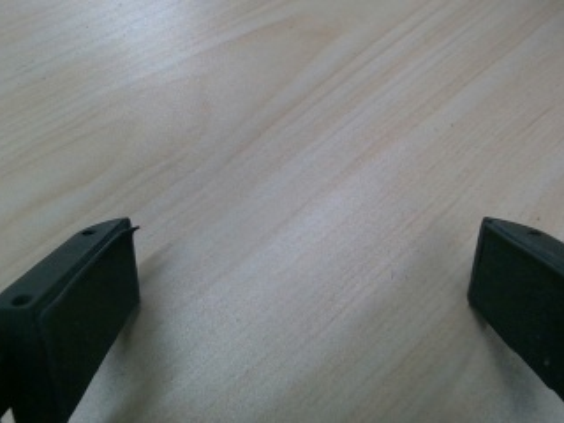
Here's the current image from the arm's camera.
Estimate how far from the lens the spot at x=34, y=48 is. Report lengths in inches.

5.7 in or so.

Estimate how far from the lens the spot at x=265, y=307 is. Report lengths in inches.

4.0 in or so.

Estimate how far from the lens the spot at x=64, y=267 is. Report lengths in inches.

2.6 in or so.

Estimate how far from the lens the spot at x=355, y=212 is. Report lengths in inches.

4.6 in or so.

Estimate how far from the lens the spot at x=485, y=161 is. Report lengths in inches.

5.0 in or so.

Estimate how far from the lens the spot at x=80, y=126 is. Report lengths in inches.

5.0 in or so.

